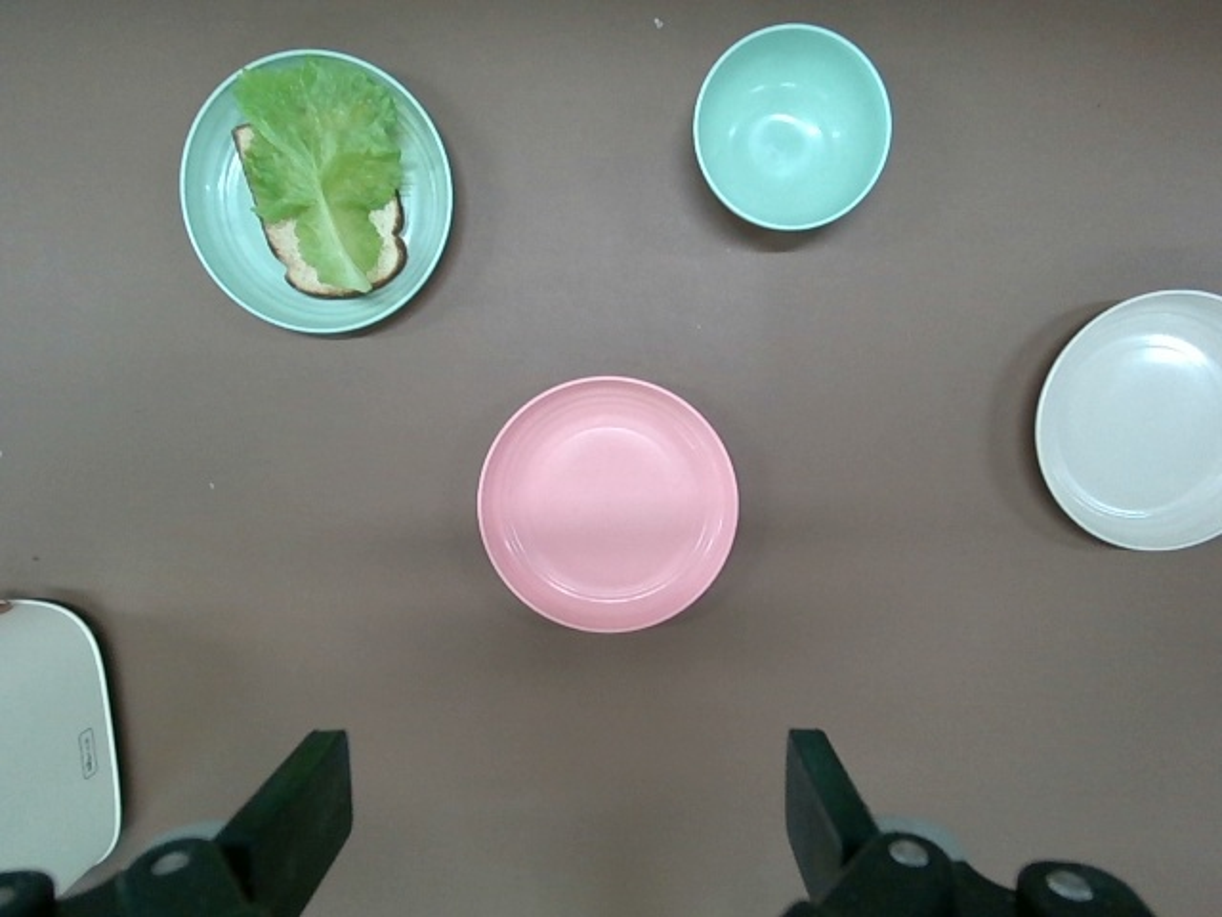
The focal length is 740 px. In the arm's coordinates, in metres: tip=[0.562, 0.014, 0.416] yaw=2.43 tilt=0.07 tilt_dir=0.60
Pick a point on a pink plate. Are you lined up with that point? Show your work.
Pink plate: pixel (608, 491)
Where the gripper would land: (613, 462)
Gap right in the image ≈ -0.005 m
Gap up in the image ≈ -0.023 m
Image right, in the arm's axes = (cos(yaw), sin(yaw)) = (cos(2.43), sin(2.43)) = (-0.757, 0.653)
Image up, in the arm's axes = (-sin(yaw), cos(yaw)) = (-0.653, -0.757)
Move = gap right * image right + gap up * image up = -0.005 * (-0.757, 0.653) + (-0.023) * (-0.653, -0.757) = (0.019, 0.014) m
New position = tip + move = (0.562, 0.014) + (0.019, 0.014) = (0.581, 0.028) m
Length of the move = sqrt(0.019^2 + 0.014^2) = 0.024 m
Lined up (within 0.02 m)? 0.024 >= 0.02, so no
